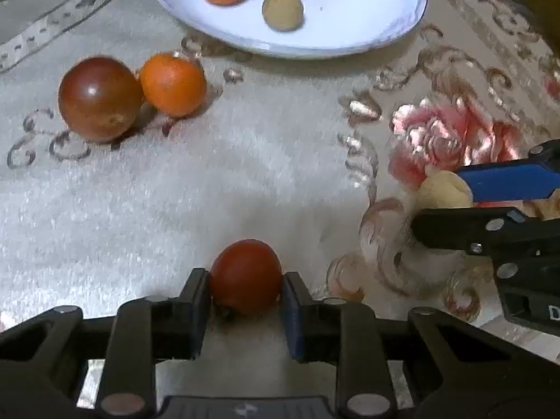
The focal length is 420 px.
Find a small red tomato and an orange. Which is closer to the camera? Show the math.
Small red tomato: pixel (244, 271), depth ≈ 14.1 cm
Orange: pixel (174, 84), depth ≈ 19.4 cm
Compare the depths: 14.1 < 19.4
Answer: small red tomato
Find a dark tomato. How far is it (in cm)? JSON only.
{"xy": [100, 99], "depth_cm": 18.2}
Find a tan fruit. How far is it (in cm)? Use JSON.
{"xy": [437, 189], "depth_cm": 17.3}
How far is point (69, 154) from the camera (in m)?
0.20
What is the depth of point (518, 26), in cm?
27.7
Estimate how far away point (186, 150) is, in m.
0.21
